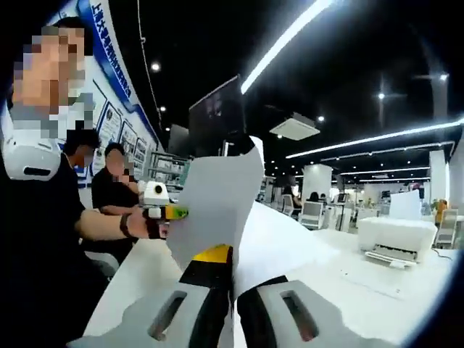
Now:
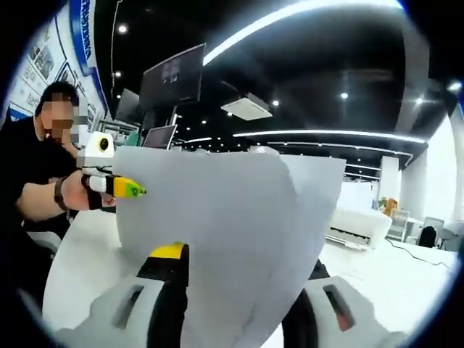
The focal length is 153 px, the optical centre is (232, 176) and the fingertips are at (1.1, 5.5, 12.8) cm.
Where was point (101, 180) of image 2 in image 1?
[157, 210]
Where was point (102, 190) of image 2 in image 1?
[158, 217]
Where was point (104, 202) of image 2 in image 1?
[161, 231]
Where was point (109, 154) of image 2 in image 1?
[163, 196]
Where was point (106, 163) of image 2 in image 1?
[161, 202]
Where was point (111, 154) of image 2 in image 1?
[165, 196]
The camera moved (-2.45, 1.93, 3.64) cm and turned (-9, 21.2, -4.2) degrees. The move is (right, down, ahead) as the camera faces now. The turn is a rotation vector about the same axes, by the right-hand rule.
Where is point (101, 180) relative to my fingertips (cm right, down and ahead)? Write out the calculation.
Same point in image 1: (157, 210)
Lens distortion: too large to triangulate
Estimated depth ≈ 16.5 cm
Right of the camera ≈ -19.4 cm
Down from the camera ≈ 0.6 cm
From the fingertips = (right, down, depth) - fingertips = (-19.4, 0.6, 16.5) - (1.1, 5.5, 12.8) = (-20.5, -4.9, 3.7) cm
If I closed now, would that point be between the fingertips? no
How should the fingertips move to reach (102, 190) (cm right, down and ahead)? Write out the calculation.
Same point in image 1: (158, 217)
Lens distortion: too large to triangulate
Estimated depth ≈ 16.7 cm
Right of the camera ≈ -19.5 cm
Down from the camera ≈ 2.1 cm
From the fingertips = (right, down, depth) - fingertips = (-19.5, 2.1, 16.7) - (1.1, 5.5, 12.8) = (-20.6, -3.4, 3.9) cm
If I closed now, would that point be between the fingertips? no
